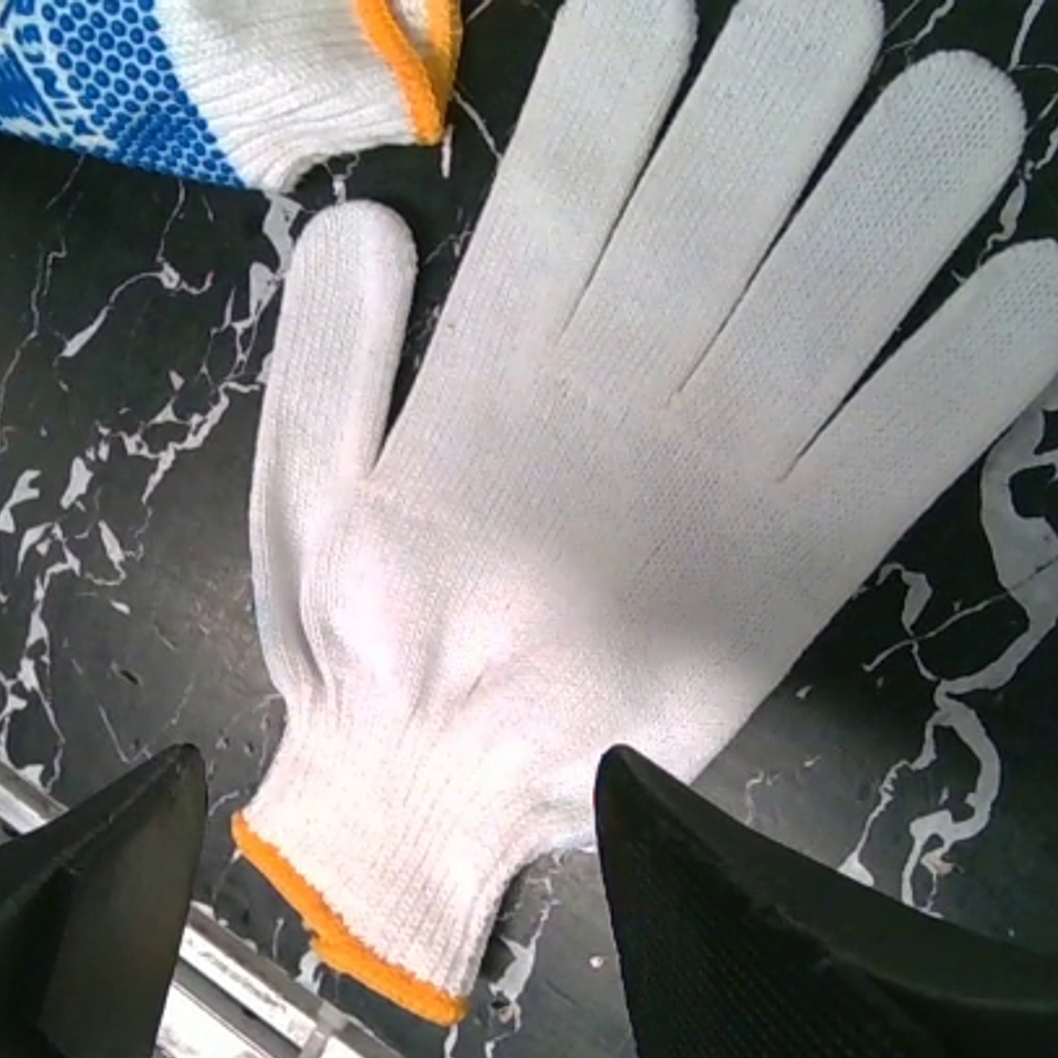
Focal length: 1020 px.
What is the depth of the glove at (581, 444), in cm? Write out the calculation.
Physical size ≈ 14.0 cm
Endpoints: (323, 214), (804, 644)
Size in the image = √((804 - 323)² + (644 - 214)²) = 645 px
Distance = focal length · physical size / size in the image = 1020 · 14.0 / 645 = 22.1 cm
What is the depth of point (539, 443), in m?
0.220
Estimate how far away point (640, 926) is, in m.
0.121
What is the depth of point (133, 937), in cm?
11.3
